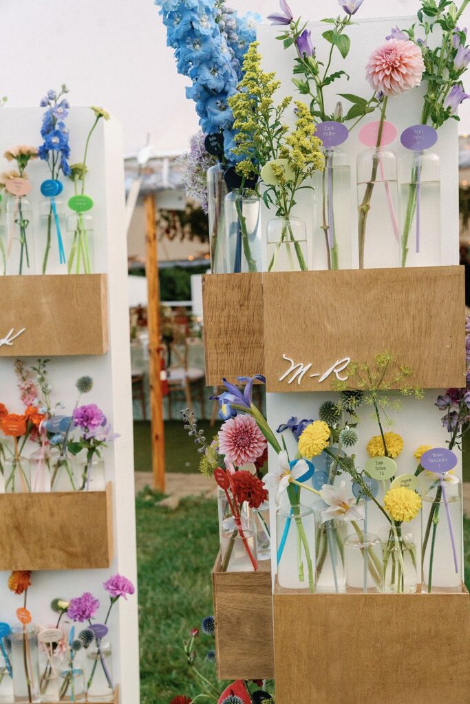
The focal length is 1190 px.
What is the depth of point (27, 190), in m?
2.160
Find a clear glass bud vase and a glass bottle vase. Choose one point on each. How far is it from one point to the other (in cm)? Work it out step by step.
Clear glass bud vase: pixel (442, 535), depth ≈ 154.6 cm
Glass bottle vase: pixel (378, 209), depth ≈ 156.7 cm
Offset in the image plane ≈ 43.6 cm
Depth offset = 156.7 - 154.6 = 2.1 cm
Straight-line distance = sqrt(offset in the image plane^2 + depth offset^2) = sqrt(43.6^2 + 2.1^2) = 43.7 cm
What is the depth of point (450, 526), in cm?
154.1
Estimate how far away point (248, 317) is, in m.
1.634
